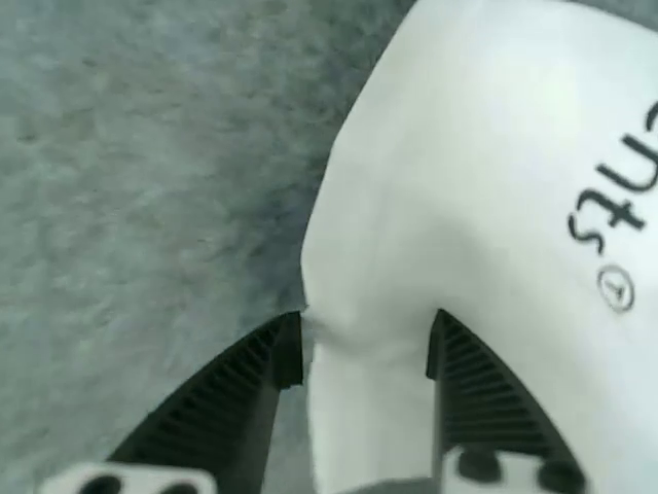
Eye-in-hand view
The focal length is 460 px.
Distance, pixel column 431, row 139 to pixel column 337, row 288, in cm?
Best guess: 5.1 cm.
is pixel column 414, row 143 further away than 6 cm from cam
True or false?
True
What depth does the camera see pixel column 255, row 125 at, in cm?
It's 15.1 cm away.
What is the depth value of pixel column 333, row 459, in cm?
About 13.5 cm from the camera.
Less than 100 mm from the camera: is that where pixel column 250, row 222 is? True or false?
False
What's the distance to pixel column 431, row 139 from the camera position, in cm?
I'd estimate 13.4 cm.
